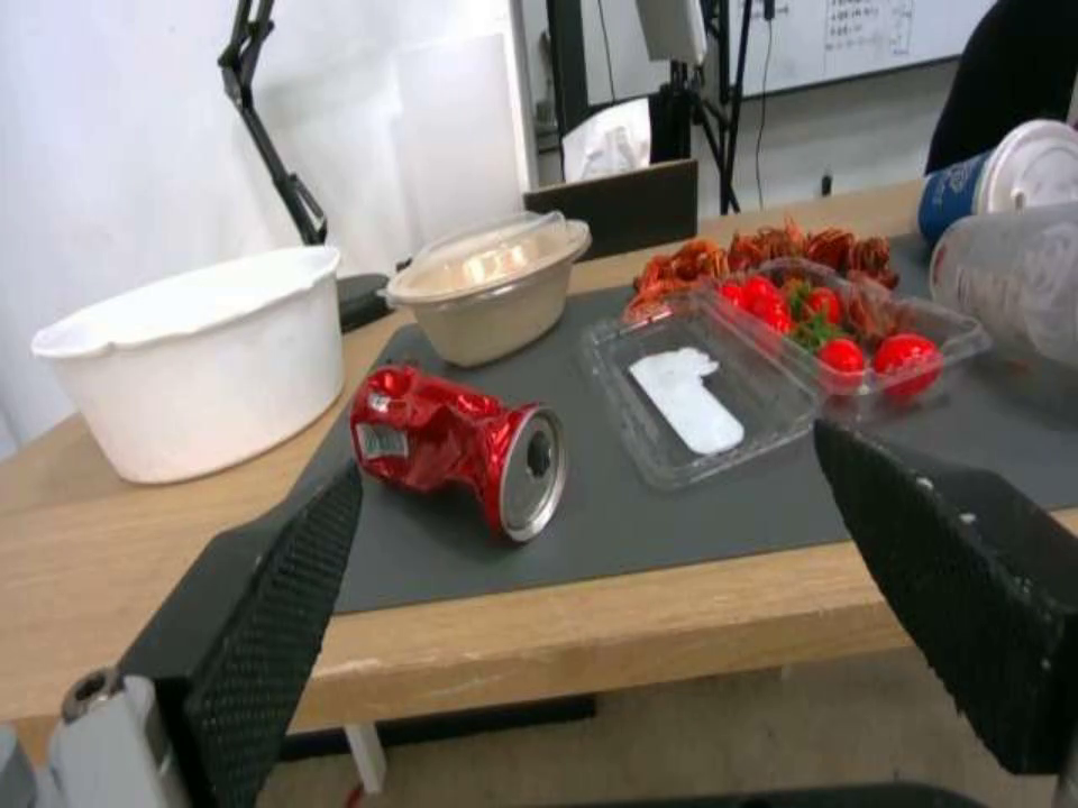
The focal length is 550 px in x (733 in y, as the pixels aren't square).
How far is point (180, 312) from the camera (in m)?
0.521
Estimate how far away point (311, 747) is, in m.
1.173
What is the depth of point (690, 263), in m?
0.522
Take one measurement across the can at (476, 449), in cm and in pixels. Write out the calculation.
Actual span ≈ 13.1 cm
Opposite edges: (356, 393), (562, 489)
Span in pixels = √((562 − 356)² + (489 − 393)²) = 227 px
